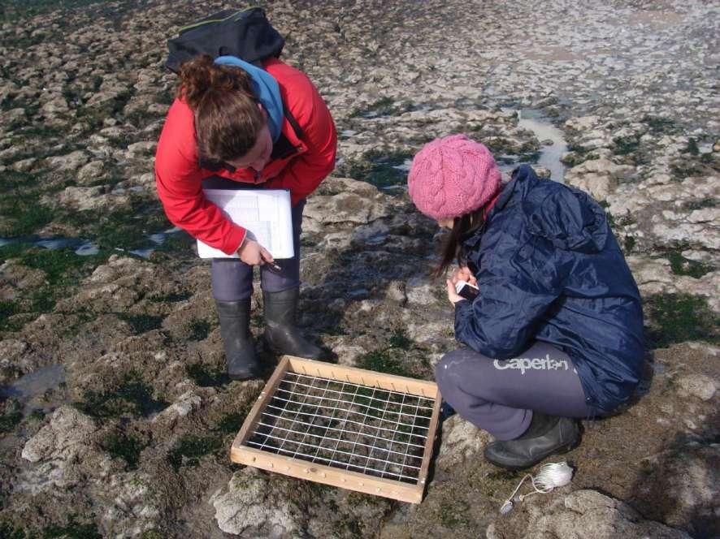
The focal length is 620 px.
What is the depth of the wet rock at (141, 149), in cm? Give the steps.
Edges: (126, 148), (155, 147)
Real size ≈ 33.4 cm
Size in the image = √((155 − 126)² + (148 − 147)²) = 29 px
Distance from the camera = focal length × real size / size in the image = 620 × 33.4 / 29 = 714.1 cm
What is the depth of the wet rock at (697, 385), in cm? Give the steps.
Edges: (676, 381), (717, 391)
Real size ≈ 22.6 cm
Size in the image = √((717 − 676)² + (391 − 381)²) = 42 px
Distance from the camera = focal length × real size / size in the image = 620 × 22.6 / 42 = 333.6 cm
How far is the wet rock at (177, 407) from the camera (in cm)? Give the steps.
Edges: (155, 422), (194, 392)
Real size ≈ 27.9 cm
Size in the image = √((194 − 155)² + (422 − 392)²) = 49 px
Distance from the camera = focal length × real size / size in the image = 620 × 27.9 / 49 = 353.0 cm
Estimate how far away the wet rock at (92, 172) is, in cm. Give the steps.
Edges: (76, 178), (104, 166)
Real size ≈ 33.0 cm
Size in the image = √((104 − 76)² + (178 − 166)²) = 30 px
Distance from the camera = focal length × real size / size in the image = 620 × 33.0 / 30 = 682.0 cm
